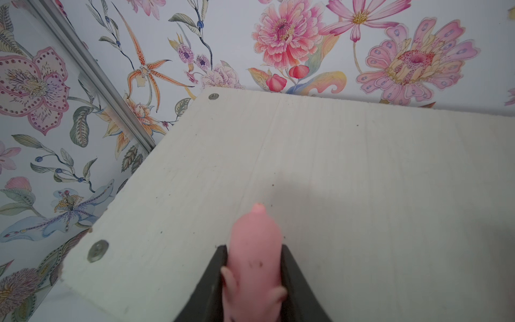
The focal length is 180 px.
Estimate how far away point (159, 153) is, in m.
0.16
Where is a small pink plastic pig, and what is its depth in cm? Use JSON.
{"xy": [253, 293], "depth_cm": 7.1}
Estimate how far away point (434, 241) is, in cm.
9.6
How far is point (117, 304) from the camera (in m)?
0.10
